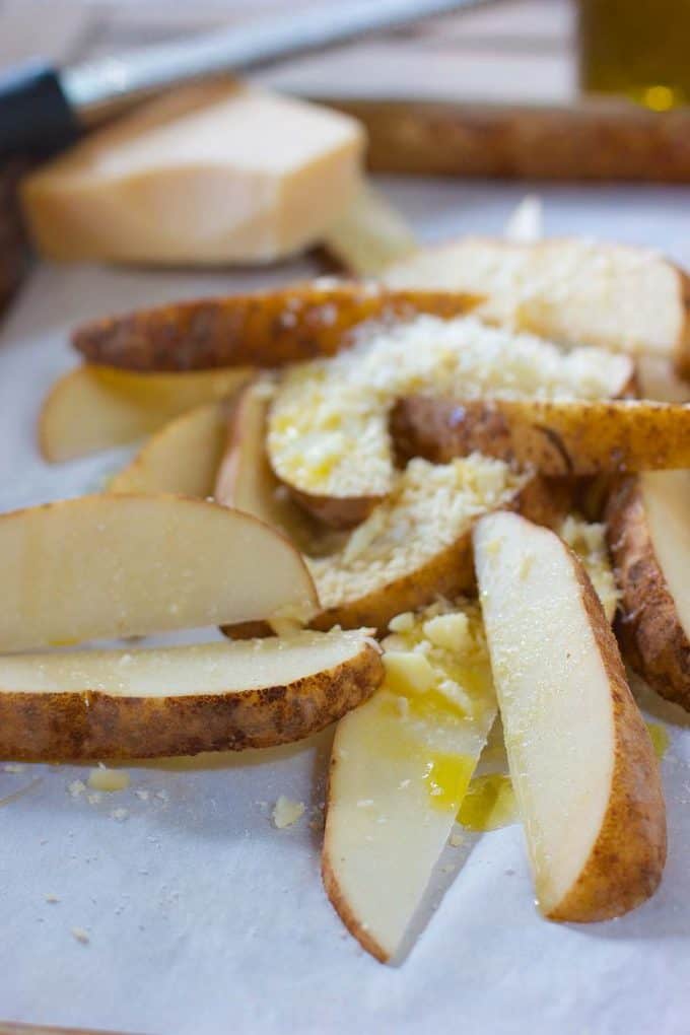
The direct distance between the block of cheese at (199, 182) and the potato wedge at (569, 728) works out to 25.9 centimeters.
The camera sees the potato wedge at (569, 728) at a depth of 35.4 centimeters.
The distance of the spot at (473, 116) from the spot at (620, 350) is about 18.0 centimeters.
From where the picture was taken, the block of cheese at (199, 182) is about 55.5 centimeters away.
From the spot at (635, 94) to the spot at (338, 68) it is 11.1 centimeters.
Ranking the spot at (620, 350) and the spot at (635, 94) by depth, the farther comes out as the spot at (635, 94).
